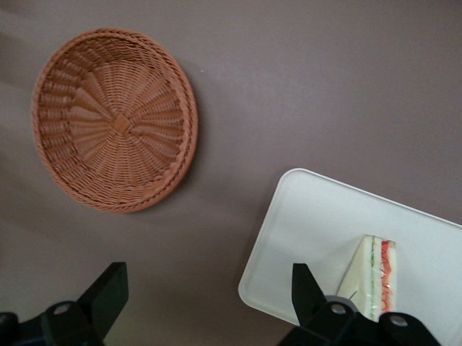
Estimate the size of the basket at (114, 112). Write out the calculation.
True size: about 28.9 cm
Edge pixels: (115, 29), (115, 212)
Size in the image = 212 - 29 = 183 px
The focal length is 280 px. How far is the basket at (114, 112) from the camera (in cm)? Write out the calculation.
Depth = focal length * true size / size in the image = 280 * 28.9 / 183 = 44.2 cm
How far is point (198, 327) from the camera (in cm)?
53.4
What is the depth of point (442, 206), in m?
0.437
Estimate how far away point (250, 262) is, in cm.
49.7
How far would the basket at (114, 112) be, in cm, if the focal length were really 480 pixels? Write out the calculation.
Depth = focal length * true size / size in the image = 480 * 28.9 / 183 = 75.8 cm
